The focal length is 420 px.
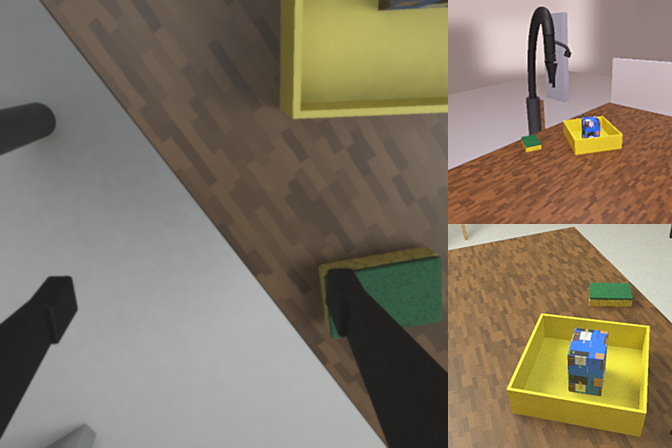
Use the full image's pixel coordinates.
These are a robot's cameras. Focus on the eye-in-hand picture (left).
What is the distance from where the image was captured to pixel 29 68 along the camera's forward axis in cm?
106.1

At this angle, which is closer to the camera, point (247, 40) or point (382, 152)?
point (247, 40)

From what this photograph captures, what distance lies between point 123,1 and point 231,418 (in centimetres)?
144.8

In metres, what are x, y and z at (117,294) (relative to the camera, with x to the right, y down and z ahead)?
(-0.327, 0.214, 1.291)

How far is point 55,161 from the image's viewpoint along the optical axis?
3.757 feet

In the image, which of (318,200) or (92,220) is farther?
(92,220)

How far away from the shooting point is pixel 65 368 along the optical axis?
1386 mm

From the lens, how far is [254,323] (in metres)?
1.33

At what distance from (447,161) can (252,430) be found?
1.40 meters

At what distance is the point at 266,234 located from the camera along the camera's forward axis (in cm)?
34.3

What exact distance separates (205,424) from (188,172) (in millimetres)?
1372

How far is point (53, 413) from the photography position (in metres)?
1.45

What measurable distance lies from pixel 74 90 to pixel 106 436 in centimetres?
116.7

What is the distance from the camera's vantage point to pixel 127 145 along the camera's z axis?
3.713 ft

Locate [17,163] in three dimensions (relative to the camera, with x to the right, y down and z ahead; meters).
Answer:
(-0.559, -0.166, 1.145)

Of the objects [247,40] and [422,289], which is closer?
[247,40]

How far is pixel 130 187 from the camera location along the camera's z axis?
3.849 ft
